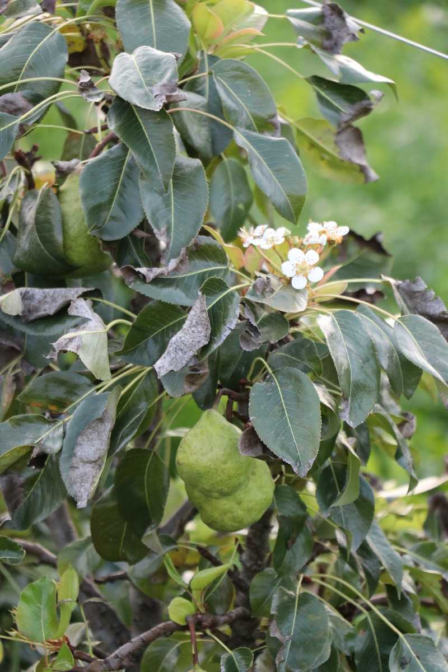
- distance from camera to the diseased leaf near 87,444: 35.1 inches
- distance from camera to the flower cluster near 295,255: 36.4 inches
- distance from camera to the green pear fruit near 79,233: 38.1 inches
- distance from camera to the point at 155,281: 36.1 inches
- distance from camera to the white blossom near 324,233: 38.1 inches
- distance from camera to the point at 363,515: 39.3 inches
